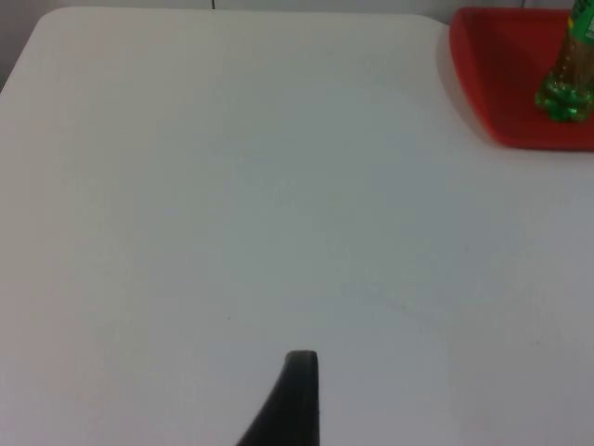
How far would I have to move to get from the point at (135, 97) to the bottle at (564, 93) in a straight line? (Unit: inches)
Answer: 18.0
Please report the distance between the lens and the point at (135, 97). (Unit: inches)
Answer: 24.7
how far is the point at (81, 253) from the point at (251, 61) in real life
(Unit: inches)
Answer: 12.5
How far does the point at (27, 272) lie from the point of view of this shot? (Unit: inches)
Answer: 18.7
